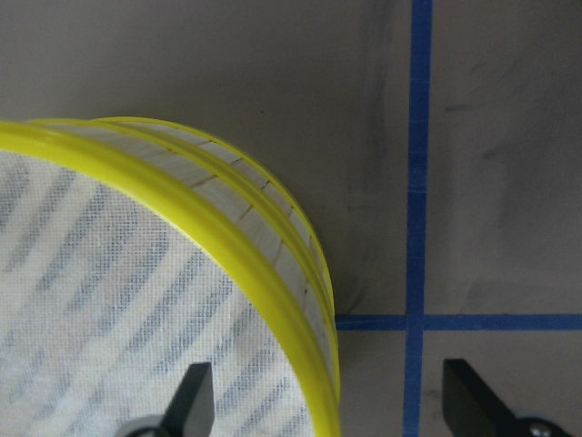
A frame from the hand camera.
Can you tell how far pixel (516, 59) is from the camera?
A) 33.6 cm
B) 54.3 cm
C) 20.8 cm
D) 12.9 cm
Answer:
C
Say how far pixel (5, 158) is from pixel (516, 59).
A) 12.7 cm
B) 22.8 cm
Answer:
B
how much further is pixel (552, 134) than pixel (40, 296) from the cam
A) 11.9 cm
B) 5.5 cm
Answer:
B
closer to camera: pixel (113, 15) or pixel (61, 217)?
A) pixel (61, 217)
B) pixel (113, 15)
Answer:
A
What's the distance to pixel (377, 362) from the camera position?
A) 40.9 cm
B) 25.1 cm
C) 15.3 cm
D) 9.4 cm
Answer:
B
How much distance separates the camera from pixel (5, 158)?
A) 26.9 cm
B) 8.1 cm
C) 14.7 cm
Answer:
C
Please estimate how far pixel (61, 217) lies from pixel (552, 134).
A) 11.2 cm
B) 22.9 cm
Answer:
B
